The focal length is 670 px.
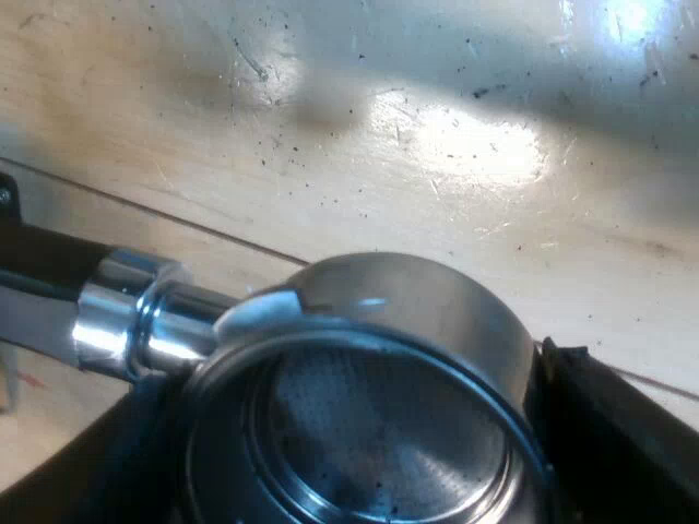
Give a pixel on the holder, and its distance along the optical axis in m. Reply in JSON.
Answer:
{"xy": [371, 328], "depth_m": 0.095}

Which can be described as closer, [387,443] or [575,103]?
[387,443]

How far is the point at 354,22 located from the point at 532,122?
0.067 m

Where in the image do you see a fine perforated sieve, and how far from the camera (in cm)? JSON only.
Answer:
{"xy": [371, 437], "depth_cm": 12.0}

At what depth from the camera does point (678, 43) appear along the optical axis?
0.181m

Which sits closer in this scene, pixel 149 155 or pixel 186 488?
pixel 186 488

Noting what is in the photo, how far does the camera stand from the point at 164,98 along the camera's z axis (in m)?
0.270

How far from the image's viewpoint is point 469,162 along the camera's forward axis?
221mm

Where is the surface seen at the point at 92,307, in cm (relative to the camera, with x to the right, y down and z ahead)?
(-5.2, 0.7, 13.2)

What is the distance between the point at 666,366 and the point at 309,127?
0.146 m

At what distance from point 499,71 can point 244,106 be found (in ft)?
0.326

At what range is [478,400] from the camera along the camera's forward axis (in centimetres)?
9.4

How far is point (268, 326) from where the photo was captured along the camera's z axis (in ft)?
0.332

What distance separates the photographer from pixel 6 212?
13.13 inches

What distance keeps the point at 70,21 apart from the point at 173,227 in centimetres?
9.3

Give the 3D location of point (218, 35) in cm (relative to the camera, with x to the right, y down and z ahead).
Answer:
(-5.1, -8.8, 24.7)

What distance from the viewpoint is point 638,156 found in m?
0.196

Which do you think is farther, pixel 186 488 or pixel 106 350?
pixel 106 350

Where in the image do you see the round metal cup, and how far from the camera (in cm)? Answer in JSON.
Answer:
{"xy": [437, 306], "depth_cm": 10.5}

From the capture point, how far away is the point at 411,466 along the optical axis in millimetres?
121
